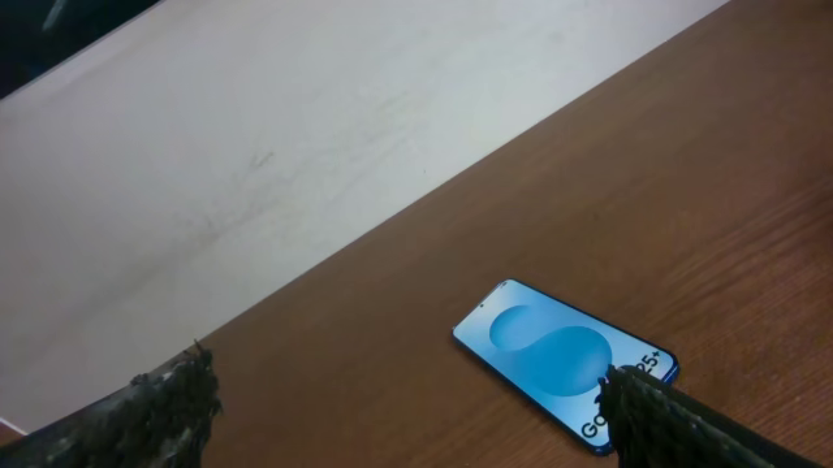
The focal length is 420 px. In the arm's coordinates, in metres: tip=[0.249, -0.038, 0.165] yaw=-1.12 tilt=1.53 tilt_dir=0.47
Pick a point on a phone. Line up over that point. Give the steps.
Phone: at (542, 342)
Where the gripper would land: below the image
Error right in the image ≈ 0.010 m
Error up in the image ≈ 0.162 m
Image right, in the arm's axes = (cos(yaw), sin(yaw)) = (cos(-1.12), sin(-1.12)) = (0.436, -0.900)
Image up, in the arm's axes = (-sin(yaw), cos(yaw)) = (0.900, 0.436)
Move = error right × image right + error up × image up = 0.010 × (0.436, -0.900) + 0.162 × (0.900, 0.436) = (0.150, 0.062) m
Target = tip + move = (0.249, -0.038) + (0.150, 0.062) = (0.399, 0.024) m
Length of the move = √(0.150² + 0.062²) = 0.162 m
Lined up before moving (within 0.02 m)? 0.162 ≥ 0.02, so no
